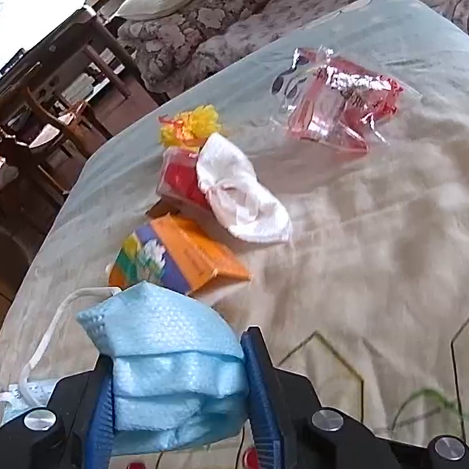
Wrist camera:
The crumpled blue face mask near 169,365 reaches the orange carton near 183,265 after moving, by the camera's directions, 0 cm to the right, 2 cm up and 11 cm forward.
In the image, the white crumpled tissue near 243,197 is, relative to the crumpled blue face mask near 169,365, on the right.
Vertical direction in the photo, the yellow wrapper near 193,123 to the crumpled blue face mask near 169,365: down.
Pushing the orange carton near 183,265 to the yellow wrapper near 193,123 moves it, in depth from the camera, farther
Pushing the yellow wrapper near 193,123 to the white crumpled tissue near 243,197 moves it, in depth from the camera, closer
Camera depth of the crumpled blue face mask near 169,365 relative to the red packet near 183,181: closer.
